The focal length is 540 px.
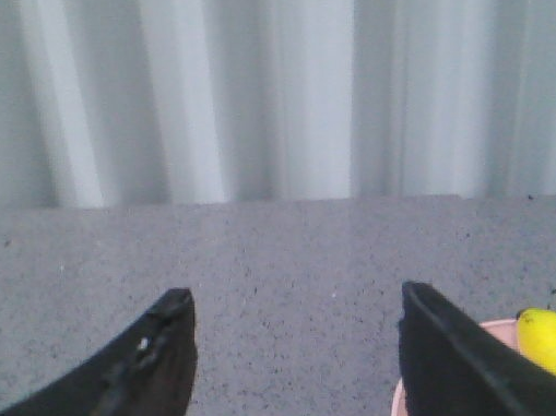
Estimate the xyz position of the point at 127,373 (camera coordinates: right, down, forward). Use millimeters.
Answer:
(-21, 23, 77)

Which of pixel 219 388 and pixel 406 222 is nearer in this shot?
pixel 219 388

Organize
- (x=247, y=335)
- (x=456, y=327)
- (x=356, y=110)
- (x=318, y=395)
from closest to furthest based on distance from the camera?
(x=456, y=327) → (x=318, y=395) → (x=247, y=335) → (x=356, y=110)

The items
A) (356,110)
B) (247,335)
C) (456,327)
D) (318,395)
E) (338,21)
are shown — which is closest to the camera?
(456,327)

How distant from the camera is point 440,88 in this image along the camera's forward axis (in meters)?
0.583

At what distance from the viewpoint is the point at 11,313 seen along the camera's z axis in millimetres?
456

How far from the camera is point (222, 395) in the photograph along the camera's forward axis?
14.00 inches

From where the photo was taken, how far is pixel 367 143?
60.9 centimetres

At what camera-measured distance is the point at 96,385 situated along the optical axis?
7.4cm

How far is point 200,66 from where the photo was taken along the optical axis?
1.883 ft

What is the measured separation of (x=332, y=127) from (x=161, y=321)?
51.9 cm

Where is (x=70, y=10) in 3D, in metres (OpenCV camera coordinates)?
(-0.212, -0.203, 0.559)

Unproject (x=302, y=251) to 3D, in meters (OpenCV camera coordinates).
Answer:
(0.024, 0.043, 0.526)

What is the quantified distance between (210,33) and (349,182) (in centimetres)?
22.4

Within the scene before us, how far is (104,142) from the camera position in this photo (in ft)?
2.022

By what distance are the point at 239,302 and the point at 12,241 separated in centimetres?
28.1

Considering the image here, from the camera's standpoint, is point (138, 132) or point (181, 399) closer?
point (181, 399)

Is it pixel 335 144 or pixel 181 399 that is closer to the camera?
pixel 181 399

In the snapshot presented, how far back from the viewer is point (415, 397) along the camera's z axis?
10.4 cm

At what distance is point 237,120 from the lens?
60.7cm

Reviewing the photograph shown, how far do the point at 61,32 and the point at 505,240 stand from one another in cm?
49.7

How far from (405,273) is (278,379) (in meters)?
0.169

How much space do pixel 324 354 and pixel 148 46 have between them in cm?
38.5
